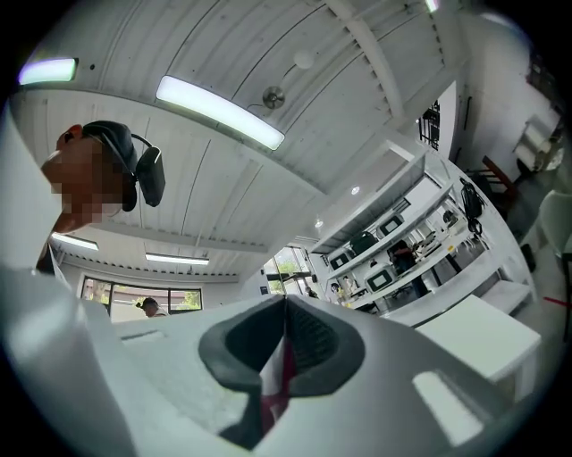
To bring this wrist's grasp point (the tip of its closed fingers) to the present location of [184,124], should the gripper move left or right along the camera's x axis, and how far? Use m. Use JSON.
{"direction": "left", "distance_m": 0.968}

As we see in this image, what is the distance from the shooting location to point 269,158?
5.078 feet

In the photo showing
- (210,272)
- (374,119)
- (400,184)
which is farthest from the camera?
(210,272)

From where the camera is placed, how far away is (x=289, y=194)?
7.796 ft

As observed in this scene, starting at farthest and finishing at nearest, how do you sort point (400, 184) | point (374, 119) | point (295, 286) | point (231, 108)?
point (295, 286) → point (374, 119) → point (400, 184) → point (231, 108)

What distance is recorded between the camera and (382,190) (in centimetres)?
128.7

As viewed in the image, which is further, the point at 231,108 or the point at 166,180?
the point at 166,180

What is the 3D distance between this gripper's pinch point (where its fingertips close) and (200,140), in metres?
1.86

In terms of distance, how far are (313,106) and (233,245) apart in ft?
9.52

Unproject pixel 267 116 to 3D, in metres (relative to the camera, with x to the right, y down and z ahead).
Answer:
(-0.218, -1.319, 1.305)

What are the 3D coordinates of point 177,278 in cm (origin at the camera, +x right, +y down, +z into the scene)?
(-307.7, 140.2, 307.5)

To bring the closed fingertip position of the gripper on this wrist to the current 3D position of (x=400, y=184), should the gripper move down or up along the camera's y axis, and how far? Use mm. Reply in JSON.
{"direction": "up", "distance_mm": 584}

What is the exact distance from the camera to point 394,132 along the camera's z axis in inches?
61.64

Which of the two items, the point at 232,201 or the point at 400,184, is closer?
the point at 400,184

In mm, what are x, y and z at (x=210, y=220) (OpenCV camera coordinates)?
(-1361, -138, 2232)

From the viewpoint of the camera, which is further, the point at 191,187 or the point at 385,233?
the point at 191,187

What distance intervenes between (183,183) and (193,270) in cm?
281.2

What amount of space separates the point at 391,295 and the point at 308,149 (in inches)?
196.76

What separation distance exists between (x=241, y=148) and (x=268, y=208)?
1.28 metres

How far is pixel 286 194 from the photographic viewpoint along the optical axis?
235.6cm

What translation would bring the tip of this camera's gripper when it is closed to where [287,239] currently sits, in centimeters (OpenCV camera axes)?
(3.2, 20.3, 297.5)

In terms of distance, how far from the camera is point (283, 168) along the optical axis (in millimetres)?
1706

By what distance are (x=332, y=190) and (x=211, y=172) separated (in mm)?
2007

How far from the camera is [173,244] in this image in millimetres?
2045

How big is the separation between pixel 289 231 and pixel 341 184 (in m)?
1.46

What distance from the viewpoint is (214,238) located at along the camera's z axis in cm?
263.4

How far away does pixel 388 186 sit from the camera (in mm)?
1243
